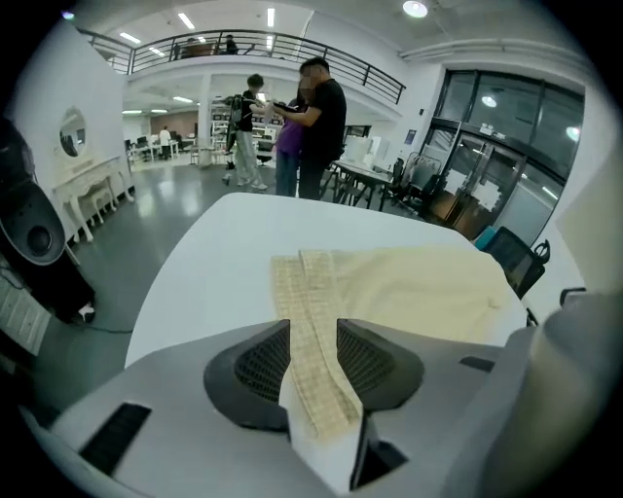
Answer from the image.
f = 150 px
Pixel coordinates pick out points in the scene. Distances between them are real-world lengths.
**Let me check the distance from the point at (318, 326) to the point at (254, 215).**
0.243 meters

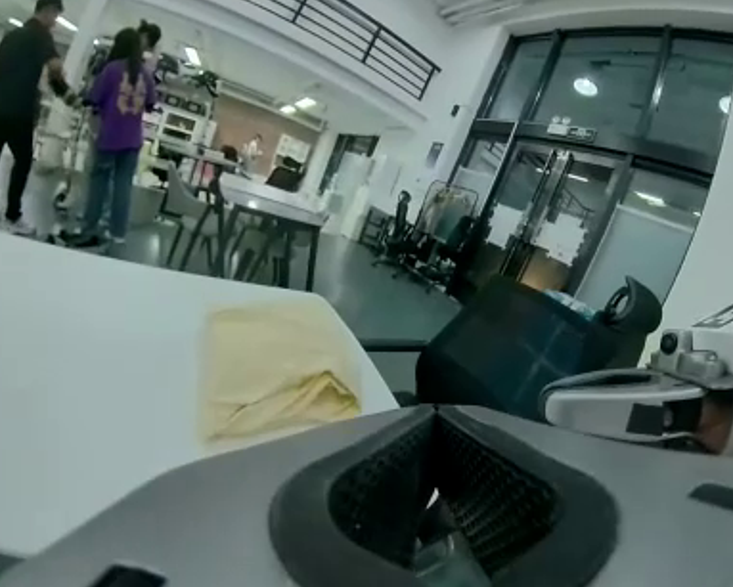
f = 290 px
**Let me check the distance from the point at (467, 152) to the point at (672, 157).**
3.044 meters

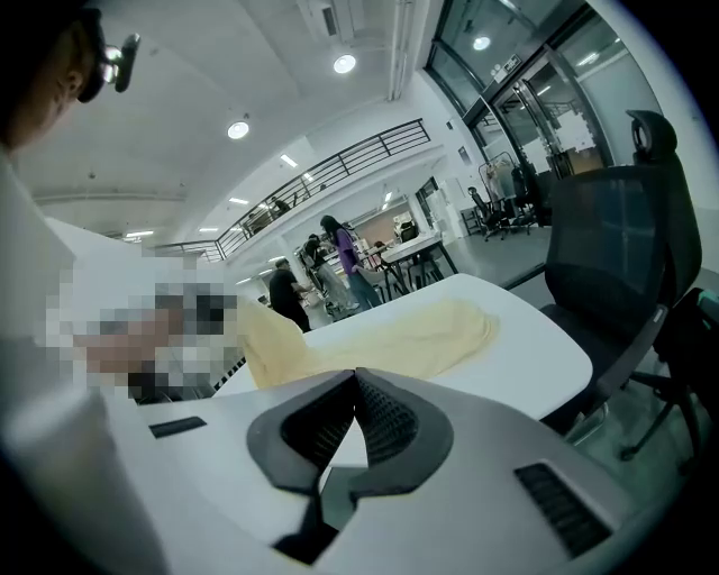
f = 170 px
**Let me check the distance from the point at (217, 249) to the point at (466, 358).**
7.319 meters

